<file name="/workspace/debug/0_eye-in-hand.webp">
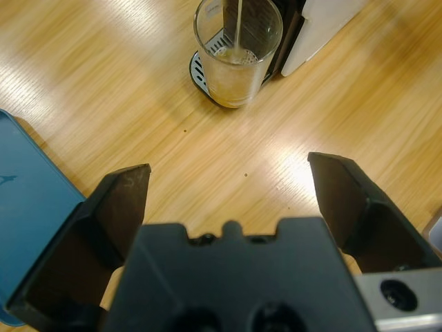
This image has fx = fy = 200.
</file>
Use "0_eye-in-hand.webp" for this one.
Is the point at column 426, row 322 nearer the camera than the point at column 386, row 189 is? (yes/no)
yes
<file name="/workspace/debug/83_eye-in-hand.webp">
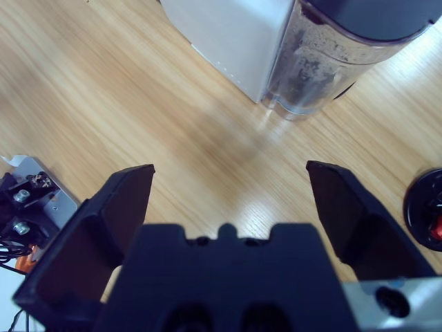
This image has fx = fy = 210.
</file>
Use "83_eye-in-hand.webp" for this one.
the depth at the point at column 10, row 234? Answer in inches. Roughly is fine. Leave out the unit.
10
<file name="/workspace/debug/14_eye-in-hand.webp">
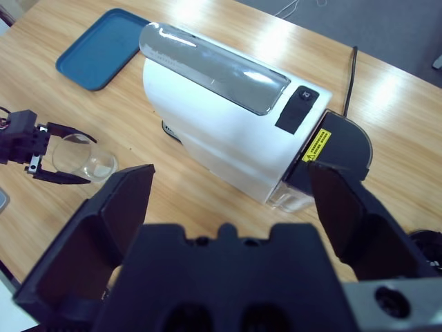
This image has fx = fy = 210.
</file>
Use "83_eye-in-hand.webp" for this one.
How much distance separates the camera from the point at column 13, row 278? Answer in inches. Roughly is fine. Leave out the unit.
11
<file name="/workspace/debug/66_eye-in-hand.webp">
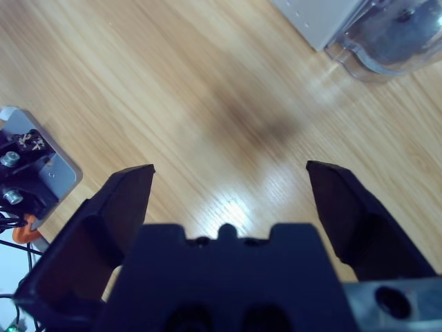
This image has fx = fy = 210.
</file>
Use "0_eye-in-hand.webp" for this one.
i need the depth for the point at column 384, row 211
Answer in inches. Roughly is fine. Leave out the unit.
3
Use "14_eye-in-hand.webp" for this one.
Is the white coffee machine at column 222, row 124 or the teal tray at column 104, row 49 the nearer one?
white coffee machine
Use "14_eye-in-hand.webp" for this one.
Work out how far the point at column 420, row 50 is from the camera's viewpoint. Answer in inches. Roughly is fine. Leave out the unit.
52
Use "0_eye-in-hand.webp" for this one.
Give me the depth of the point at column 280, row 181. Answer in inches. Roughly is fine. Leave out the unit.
11
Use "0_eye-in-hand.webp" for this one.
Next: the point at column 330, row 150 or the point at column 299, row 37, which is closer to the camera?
point at column 299, row 37
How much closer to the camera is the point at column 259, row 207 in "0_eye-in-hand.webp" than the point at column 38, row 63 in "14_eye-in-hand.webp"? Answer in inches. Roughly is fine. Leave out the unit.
10
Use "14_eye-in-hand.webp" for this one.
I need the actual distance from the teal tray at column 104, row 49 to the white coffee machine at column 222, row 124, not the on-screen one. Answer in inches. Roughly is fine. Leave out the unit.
20
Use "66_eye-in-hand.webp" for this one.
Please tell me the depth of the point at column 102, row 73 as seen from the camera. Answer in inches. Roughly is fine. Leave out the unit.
9
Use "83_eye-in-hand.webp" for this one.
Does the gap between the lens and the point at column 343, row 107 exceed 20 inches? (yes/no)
no
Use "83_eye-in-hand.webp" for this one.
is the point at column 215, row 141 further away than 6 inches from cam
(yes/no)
yes
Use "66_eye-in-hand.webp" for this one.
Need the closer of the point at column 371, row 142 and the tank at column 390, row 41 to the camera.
tank at column 390, row 41
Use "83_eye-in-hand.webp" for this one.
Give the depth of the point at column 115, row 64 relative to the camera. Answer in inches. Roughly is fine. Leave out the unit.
11
